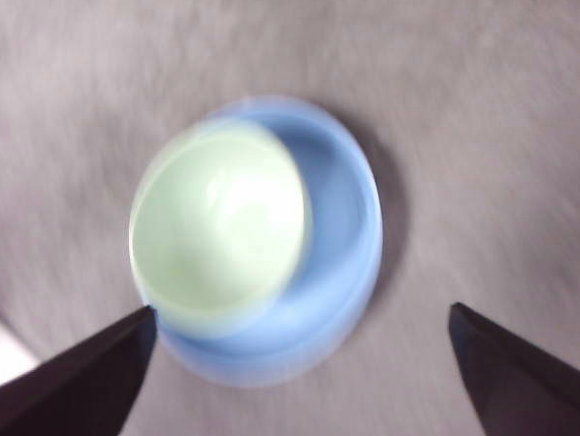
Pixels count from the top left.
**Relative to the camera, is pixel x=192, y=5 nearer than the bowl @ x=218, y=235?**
Nope.

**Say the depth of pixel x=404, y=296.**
27.9 centimetres.

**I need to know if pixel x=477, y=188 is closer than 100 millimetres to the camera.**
Nope.

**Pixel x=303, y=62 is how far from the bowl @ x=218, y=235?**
I'd say 15.2 centimetres.

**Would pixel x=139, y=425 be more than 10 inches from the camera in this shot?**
Yep.

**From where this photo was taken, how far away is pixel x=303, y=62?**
35.1 centimetres or so.

